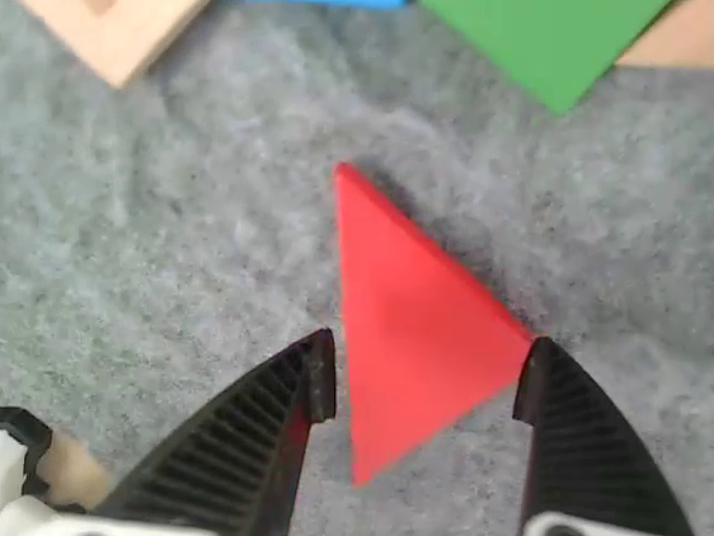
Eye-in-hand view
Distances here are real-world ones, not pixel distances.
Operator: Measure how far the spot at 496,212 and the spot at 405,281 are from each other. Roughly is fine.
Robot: 27 mm
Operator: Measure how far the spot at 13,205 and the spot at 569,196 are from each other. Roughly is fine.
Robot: 137 mm
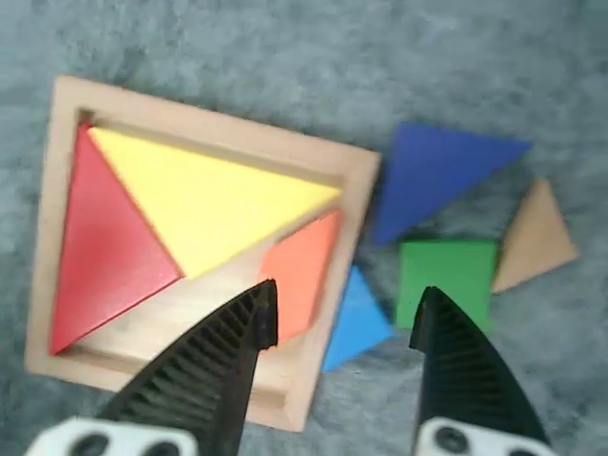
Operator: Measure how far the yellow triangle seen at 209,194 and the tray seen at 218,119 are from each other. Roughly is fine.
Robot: 29 mm
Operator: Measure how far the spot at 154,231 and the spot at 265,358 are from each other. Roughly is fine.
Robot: 73 mm
